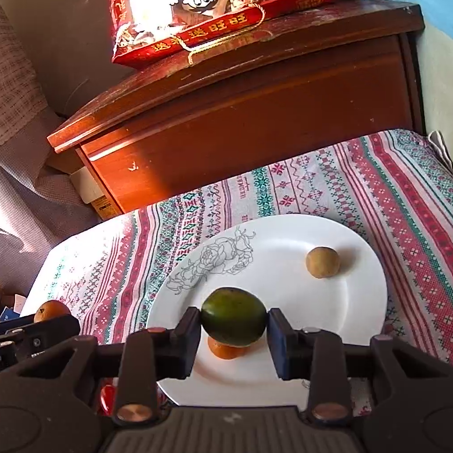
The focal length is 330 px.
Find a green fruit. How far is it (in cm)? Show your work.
Position in the image: (233, 317)
Opposite edges: (230, 345), (236, 288)
Size in pixels = sqrt((236 - 230)**2 + (345 - 288)**2) = 57 px
Actual size ~ 2.5 cm
Distance from the camera = focal length * actual size / size in pixels = 330 * 2.5 / 57 = 14.5 cm
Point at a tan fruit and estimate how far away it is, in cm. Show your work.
Position in the image: (322, 261)
Opposite edges: (305, 264), (340, 260)
Size in pixels = sqrt((340 - 305)**2 + (264 - 260)**2) = 35 px
Actual size ~ 2.8 cm
Distance from the camera = focal length * actual size / size in pixels = 330 * 2.8 / 35 = 26.4 cm
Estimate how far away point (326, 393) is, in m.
0.063
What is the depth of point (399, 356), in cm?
7.6
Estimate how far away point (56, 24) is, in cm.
62.6
